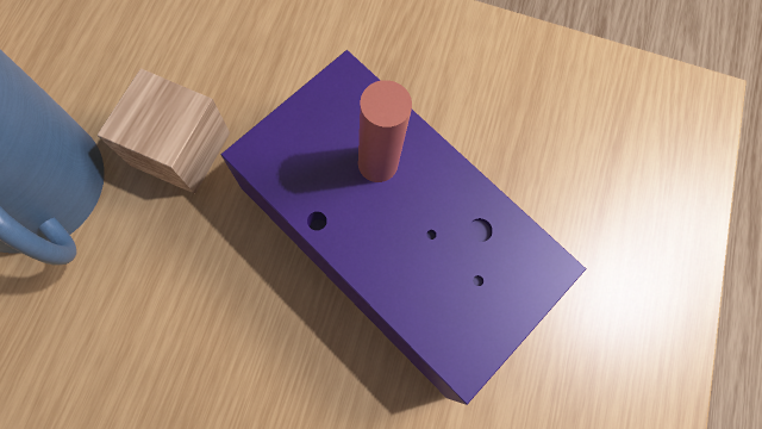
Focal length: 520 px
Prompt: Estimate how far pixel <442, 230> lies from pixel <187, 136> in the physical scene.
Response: 5.7in

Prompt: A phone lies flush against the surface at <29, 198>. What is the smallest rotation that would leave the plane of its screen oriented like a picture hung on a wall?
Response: 1 degree

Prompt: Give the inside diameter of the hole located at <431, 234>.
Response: 0.2in

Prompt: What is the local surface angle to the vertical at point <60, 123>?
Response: 2 degrees

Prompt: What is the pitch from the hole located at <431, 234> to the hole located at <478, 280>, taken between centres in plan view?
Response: 1.3in

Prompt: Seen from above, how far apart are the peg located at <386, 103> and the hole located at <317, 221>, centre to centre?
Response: 1.7in

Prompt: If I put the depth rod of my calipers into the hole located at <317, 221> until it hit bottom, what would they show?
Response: 0.6in

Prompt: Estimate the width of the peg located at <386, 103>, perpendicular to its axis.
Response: 0.8in

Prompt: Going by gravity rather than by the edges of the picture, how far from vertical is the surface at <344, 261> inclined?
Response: 90 degrees

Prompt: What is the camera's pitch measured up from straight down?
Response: 16 degrees

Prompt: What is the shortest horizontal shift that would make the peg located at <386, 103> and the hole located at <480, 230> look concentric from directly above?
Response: 2.5in

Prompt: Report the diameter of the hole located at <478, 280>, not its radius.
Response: 0.2in

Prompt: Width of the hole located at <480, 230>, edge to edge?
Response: 0.5in

